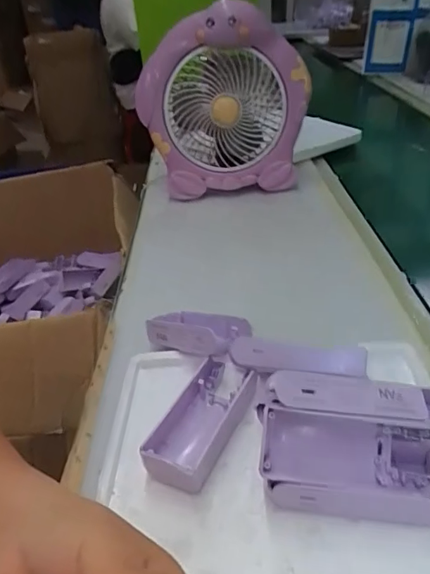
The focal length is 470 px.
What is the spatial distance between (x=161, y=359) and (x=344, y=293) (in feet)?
0.956

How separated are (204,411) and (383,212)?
163.9cm

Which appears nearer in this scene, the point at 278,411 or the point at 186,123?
the point at 278,411

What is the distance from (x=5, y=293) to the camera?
37.34 inches

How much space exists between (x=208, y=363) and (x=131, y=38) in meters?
1.948

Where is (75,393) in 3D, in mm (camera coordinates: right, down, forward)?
(-160, 122, 545)

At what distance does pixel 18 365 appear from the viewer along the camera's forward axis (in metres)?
0.540

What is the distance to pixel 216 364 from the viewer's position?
402 mm

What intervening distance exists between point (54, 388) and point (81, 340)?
0.061 m

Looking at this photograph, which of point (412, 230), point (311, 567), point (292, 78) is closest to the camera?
point (311, 567)

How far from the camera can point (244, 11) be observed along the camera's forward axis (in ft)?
2.069

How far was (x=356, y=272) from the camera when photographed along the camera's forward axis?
584 mm

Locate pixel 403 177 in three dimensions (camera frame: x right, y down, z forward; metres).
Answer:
(0.655, -0.383, 1.609)

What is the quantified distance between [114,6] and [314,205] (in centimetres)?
175.7

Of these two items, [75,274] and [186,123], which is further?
[75,274]

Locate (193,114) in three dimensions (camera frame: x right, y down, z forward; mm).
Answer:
(-34, -274, 737)

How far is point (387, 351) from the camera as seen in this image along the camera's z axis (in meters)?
0.421

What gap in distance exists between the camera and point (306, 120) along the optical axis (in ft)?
3.199

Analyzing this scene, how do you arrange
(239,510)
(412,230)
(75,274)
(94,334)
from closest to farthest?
(239,510) < (94,334) < (75,274) < (412,230)

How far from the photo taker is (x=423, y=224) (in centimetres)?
178.7

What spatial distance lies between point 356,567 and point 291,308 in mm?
419

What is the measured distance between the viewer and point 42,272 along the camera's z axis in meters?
0.985

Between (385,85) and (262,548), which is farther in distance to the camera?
(385,85)
